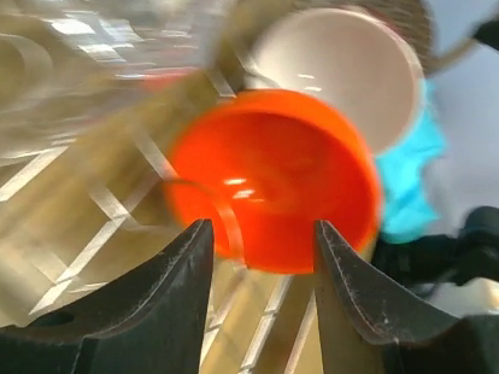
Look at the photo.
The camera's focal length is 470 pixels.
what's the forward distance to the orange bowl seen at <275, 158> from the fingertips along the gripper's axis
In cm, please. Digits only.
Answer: 8.4
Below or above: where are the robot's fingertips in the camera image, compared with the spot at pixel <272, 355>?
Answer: above
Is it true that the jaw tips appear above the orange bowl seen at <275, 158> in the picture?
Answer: no
